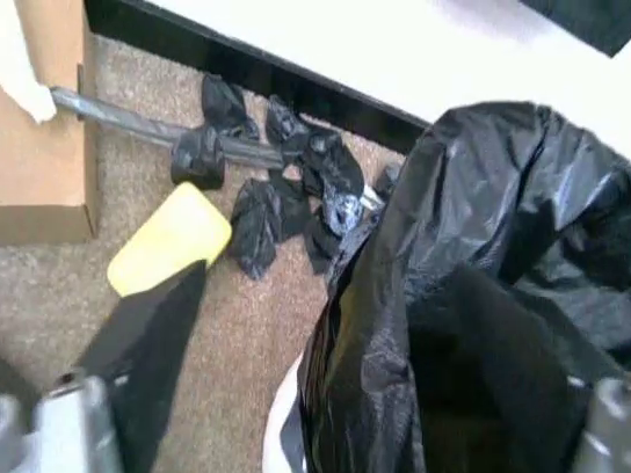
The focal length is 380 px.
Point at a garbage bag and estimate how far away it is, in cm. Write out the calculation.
Location: (223, 101)
Opposite edges: (204, 118), (243, 101)
Apparent size = √((243 − 204)² + (118 − 101)²) = 43 px
Real size ≈ 5.3 cm
Depth = focal length × real size ÷ apparent size = 380 × 5.3 ÷ 43 = 46.8 cm
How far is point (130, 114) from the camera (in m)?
0.366
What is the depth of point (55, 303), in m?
0.345
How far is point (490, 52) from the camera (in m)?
0.403
